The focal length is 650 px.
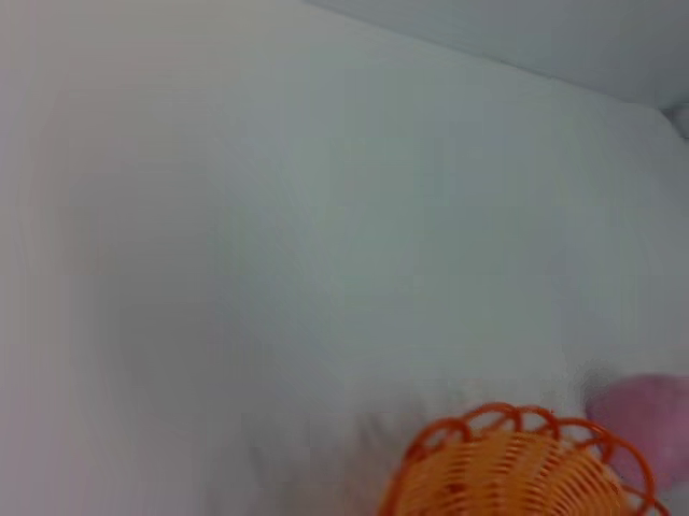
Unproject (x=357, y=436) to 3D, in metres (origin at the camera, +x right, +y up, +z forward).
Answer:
(0.009, -0.073, 0.273)

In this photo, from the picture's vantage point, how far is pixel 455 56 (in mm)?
530

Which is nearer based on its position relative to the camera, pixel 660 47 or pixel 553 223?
pixel 553 223

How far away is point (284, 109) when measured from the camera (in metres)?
0.358

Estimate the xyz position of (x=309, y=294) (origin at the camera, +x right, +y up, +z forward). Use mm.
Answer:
(-13, -15, 299)

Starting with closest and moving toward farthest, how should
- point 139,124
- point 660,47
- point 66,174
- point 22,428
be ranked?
point 22,428 < point 66,174 < point 139,124 < point 660,47

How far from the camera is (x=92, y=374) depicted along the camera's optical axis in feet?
0.722

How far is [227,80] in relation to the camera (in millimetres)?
342

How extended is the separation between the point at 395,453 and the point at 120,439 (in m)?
0.118

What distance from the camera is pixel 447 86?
0.493m

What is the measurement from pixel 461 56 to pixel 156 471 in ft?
1.406

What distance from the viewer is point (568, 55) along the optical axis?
0.605m

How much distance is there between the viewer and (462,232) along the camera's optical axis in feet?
1.316

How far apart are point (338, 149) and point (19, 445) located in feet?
0.753

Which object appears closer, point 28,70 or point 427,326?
point 28,70

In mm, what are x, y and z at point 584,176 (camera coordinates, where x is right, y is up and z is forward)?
(209, 71, 558)

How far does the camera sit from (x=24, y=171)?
24.4cm

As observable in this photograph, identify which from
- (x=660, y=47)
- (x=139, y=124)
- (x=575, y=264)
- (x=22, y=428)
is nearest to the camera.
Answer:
(x=22, y=428)

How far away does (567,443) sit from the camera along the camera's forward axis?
0.988 feet

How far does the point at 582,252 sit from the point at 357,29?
0.748 ft

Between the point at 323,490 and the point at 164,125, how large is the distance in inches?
6.82

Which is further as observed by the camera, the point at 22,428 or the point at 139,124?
the point at 139,124

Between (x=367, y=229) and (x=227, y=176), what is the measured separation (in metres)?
0.083
